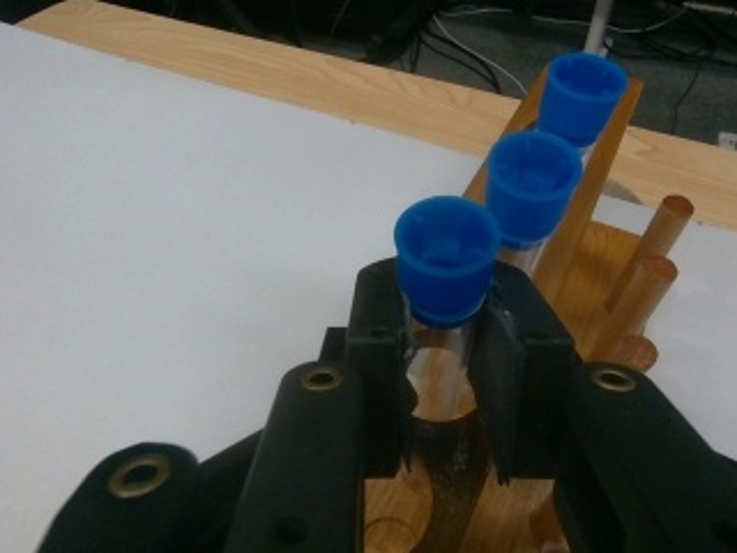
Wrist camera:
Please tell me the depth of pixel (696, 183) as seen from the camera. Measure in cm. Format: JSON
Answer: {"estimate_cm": 28.7}
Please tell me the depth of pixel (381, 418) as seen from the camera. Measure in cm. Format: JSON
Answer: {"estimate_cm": 7.5}
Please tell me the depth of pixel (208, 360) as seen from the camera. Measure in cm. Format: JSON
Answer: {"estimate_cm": 21.4}
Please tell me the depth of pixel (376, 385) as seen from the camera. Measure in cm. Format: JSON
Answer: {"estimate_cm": 7.3}
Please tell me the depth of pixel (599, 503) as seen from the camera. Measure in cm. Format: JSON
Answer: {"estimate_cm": 6.3}
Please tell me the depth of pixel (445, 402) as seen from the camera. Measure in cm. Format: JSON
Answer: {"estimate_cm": 8.7}
